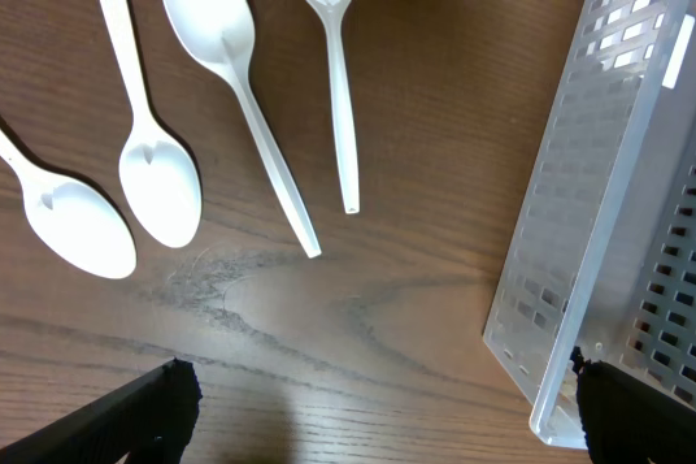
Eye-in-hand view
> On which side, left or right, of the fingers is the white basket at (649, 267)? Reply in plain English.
Measured against the claw, the white basket at (649, 267) lies right.
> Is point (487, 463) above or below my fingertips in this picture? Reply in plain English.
Point (487, 463) appears below the fingertips in the picture.
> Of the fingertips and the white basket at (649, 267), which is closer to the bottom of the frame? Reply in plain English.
The fingertips are nearer the bottom of the frame than the white basket at (649, 267).
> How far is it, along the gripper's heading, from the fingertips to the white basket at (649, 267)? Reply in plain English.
Looking down the gripper's axis, the fingertips are behind the white basket at (649, 267) by 179mm.
